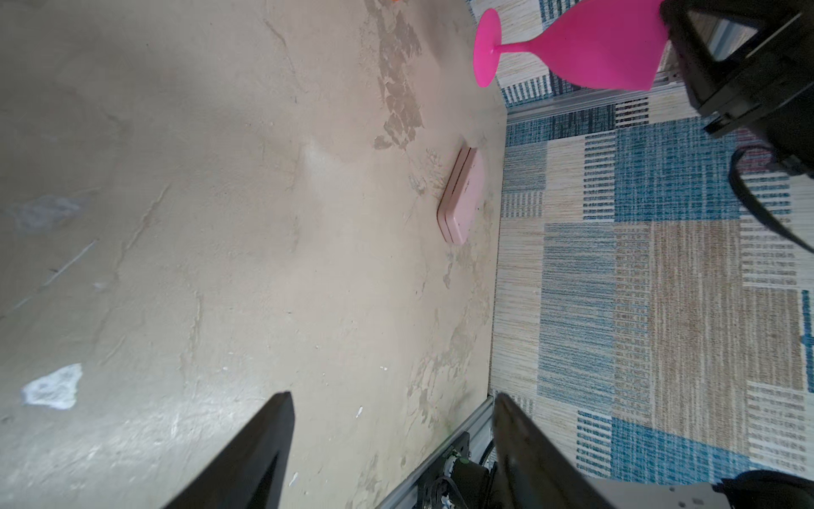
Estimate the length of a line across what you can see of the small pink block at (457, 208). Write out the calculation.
True size ≈ 16.0 cm
Edge pixels: (446, 240), (479, 151)
Apparent size = √((479 - 446)² + (240 - 151)²) = 95 px
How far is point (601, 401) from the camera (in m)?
0.625
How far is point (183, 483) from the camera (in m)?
0.160
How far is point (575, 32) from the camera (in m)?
0.275
